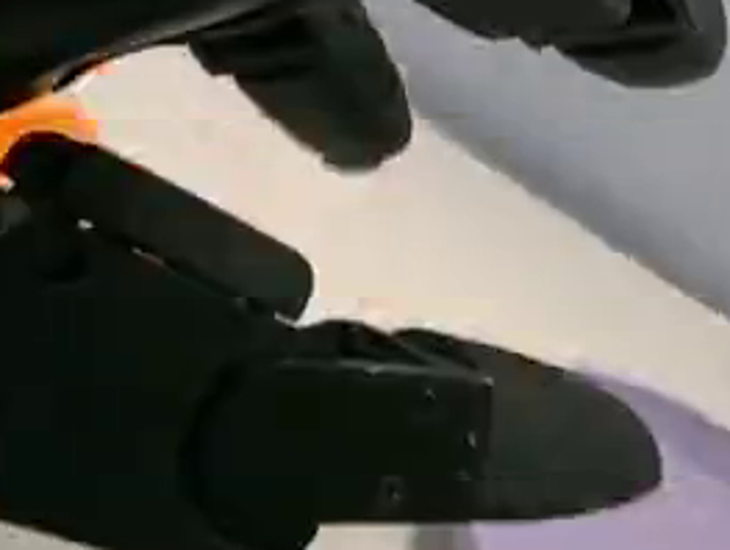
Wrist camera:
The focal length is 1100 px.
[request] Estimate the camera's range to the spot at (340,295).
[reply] 14 inches
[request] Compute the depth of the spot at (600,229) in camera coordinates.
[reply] 23 inches
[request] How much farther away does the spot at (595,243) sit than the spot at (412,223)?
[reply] 4 inches
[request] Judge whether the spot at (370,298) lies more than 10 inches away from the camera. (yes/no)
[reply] Yes
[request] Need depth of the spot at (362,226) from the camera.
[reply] 16 inches
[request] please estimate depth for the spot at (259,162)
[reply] 16 inches
